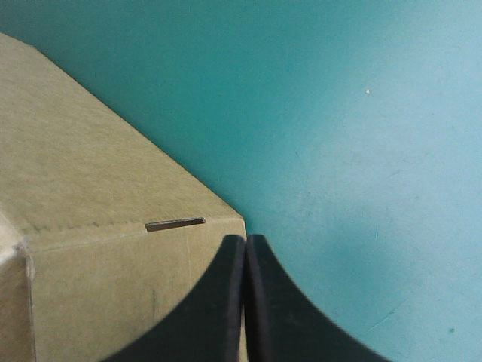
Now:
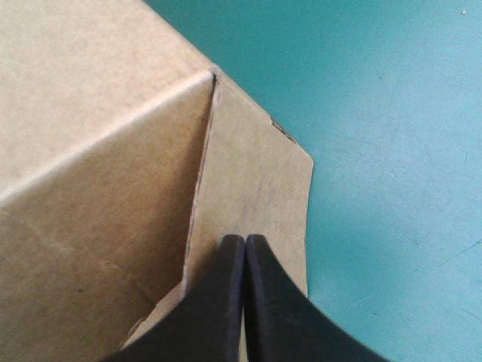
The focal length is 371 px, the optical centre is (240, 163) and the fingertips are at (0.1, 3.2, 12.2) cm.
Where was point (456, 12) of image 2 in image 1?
[361, 91]
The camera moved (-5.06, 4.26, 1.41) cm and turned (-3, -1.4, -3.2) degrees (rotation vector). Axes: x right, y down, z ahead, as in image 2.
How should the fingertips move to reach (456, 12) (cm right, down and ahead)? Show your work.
Same point in image 1: (361, 91)
Lens distortion: small
Corrected for the turn = (361, 91) rotated by (3, 1.4, 3.2) degrees = (377, 77)
Shift in x = 377 - 456 = -79 px
Pixels from centre = 377 - 240 = 137 px
Depth = (focal length × move right - pixels from centre × move ahead) / shift = (371 × (-5.06) - 137 × 1.41) / (-79) = (-1877.26 - 193.17) / (-79) = -2070.43 / (-79) = 26.2 cm
Right of the camera ≈ 15.1 cm
Down from the camera ≈ -10.5 cm
Offset = (right, down, depth) - fingertips = (15.1, -10.5, 26.2) - (0.1, 3.2, 12.2) = (15.0, -13.7, 14.0) cm
If I closed now, would that point be between the fingertips? no
